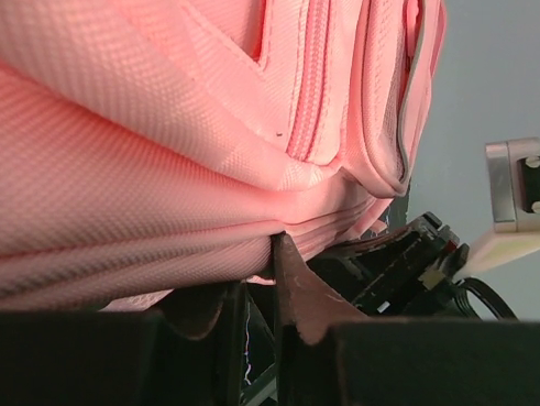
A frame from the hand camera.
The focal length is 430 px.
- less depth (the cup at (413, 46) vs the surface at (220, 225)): not in view
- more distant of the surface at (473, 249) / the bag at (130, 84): surface at (473, 249)
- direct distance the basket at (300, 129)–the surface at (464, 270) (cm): not in this picture
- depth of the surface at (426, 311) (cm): 18.5
